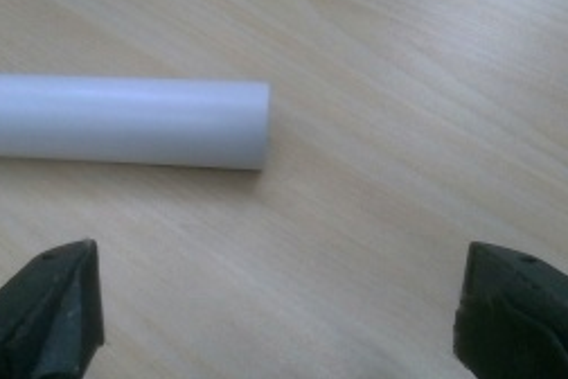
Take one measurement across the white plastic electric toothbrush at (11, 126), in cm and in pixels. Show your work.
Physical size ≈ 2.4 cm
Edges: (11, 154), (13, 75)
Size in pixels = sqrt((13 - 11)^2 + (154 - 75)^2) = 79 px
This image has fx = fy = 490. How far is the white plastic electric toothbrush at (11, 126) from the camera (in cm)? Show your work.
Distance from the camera = focal length * physical size / size in pixels = 490 * 2.4 / 79 = 14.9 cm
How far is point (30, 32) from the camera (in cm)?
19.1
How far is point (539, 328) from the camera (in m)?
0.073
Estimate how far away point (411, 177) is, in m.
0.156
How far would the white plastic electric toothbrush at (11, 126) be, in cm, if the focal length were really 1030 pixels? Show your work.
Distance from the camera = focal length * physical size / size in pixels = 1030 * 2.4 / 79 = 31.3 cm
